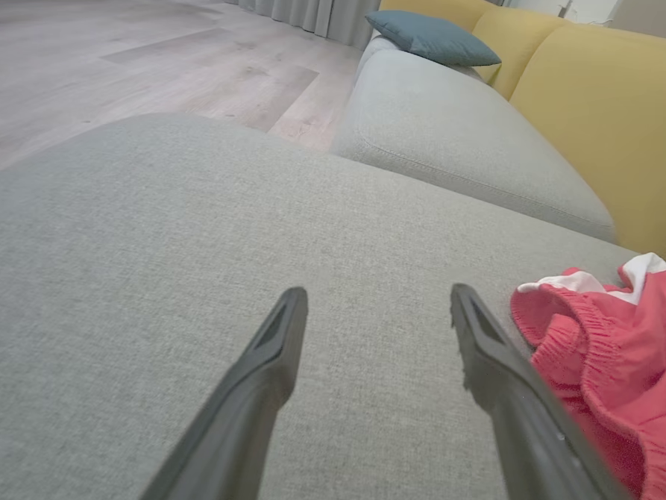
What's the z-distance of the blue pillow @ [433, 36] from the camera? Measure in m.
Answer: 1.499 meters
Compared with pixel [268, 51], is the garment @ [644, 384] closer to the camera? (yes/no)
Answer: yes
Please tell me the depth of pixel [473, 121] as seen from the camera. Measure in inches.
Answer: 29.8 inches
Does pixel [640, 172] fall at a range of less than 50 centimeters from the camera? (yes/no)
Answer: no
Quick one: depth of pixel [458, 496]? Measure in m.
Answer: 0.157 meters
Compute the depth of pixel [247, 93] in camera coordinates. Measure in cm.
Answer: 162.3 centimeters
